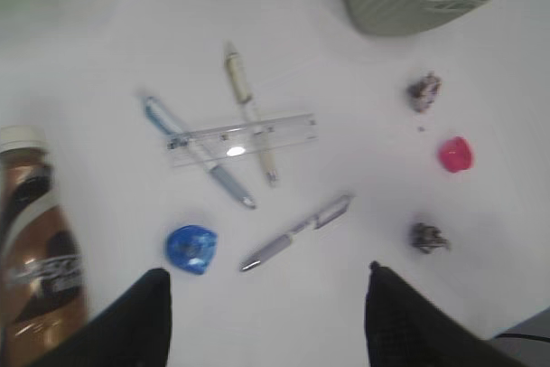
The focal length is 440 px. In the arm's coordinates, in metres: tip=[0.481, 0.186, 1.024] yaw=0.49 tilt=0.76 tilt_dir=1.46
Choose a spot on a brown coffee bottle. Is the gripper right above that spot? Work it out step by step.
Brown coffee bottle: at (35, 271)
Where the gripper would land: (104, 291)
Gap right in the image ≈ -0.051 m
Gap up in the image ≈ 0.013 m
Image right, in the arm's axes = (cos(yaw), sin(yaw)) = (cos(0.49), sin(0.49)) = (0.882, 0.471)
Image up, in the arm's axes = (-sin(yaw), cos(yaw)) = (-0.471, 0.882)
Move = gap right × image right + gap up × image up = -0.051 × (0.882, 0.471) + 0.013 × (-0.471, 0.882) = (-0.051, -0.013) m
New position = tip + move = (0.481, 0.186) + (-0.051, -0.013) = (0.430, 0.173) m
Distance to move = √((-0.051)² + (-0.013)²) = 0.053 m
Lined up (within 0.02 m)? 0.053 ≥ 0.02, so no
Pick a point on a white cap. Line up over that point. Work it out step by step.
White cap: at (13, 137)
Where the gripper would land: (104, 291)
Gap right in the image ≈ -0.074 m
Gap up in the image ≈ 0.101 m
Image right, in the arm's axes = (cos(yaw), sin(yaw)) = (cos(0.49), sin(0.49)) = (0.882, 0.471)
Image up, in the arm's axes = (-sin(yaw), cos(yaw)) = (-0.471, 0.882)
Move = gap right × image right + gap up × image up = -0.074 × (0.882, 0.471) + 0.101 × (-0.471, 0.882) = (-0.113, 0.054) m
New position = tip + move = (0.481, 0.186) + (-0.113, 0.054) = (0.368, 0.240) m
Distance to move = √((-0.113)² + 0.054²) = 0.125 m
Already lined up (within 0.02 m)? 0.125 ≥ 0.02, so no
